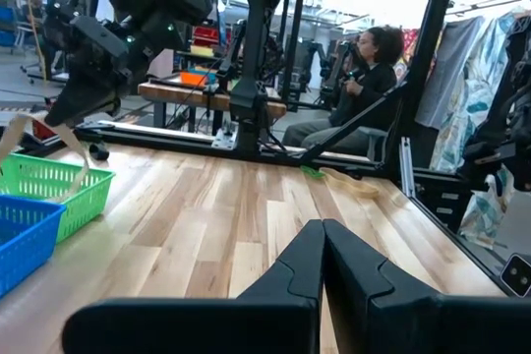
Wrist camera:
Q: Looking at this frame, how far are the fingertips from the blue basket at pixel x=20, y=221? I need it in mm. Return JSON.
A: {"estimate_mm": 374}
